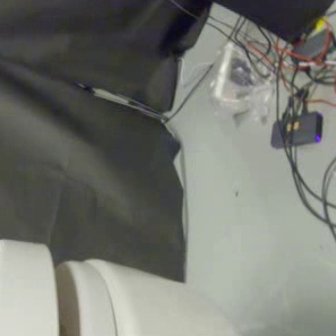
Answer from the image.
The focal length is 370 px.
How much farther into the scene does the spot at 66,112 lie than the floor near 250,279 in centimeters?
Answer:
40.2
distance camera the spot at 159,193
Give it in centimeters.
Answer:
97.5
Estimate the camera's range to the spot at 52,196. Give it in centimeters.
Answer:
82.4
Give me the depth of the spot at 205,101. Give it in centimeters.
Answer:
104.0
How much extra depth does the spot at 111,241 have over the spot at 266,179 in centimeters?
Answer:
13.0
